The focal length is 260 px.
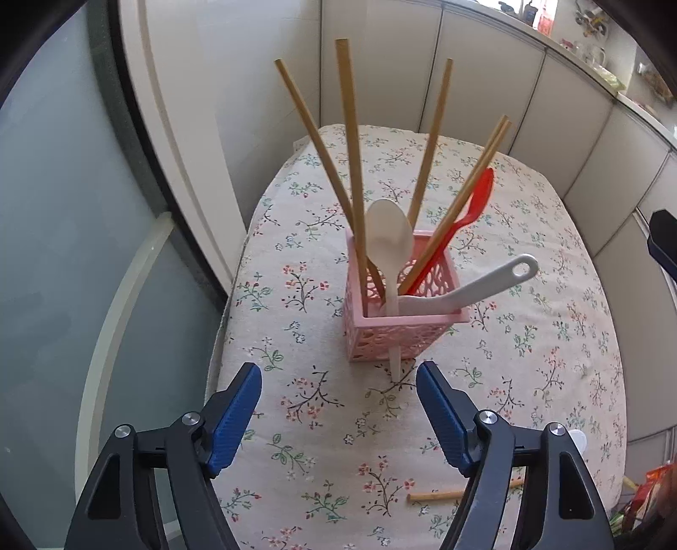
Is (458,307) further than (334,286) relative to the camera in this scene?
No

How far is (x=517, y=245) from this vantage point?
341 millimetres

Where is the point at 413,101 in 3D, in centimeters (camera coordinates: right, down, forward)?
(27.5, -73.7, 75.0)

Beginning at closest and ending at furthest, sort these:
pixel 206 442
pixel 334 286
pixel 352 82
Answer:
pixel 206 442 → pixel 352 82 → pixel 334 286

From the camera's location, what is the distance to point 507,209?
1.260 feet

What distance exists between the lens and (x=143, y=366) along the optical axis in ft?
0.49

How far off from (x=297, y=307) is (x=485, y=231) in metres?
0.30

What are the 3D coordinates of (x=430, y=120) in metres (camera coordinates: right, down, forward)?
(0.354, -0.688, 0.803)

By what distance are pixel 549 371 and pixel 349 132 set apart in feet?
1.10

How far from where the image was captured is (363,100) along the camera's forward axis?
0.79m

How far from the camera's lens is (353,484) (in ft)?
0.61

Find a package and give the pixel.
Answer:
[654,491]

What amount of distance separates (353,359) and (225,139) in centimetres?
41.8

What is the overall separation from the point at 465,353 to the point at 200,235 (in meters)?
0.28

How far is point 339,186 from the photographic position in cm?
15.2

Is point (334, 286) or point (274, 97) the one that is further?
point (274, 97)

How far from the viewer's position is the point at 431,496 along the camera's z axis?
177 mm

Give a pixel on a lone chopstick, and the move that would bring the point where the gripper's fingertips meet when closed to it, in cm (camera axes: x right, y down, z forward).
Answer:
[436, 495], offset (8.9, 14.8, 4.6)

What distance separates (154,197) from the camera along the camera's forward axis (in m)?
0.14
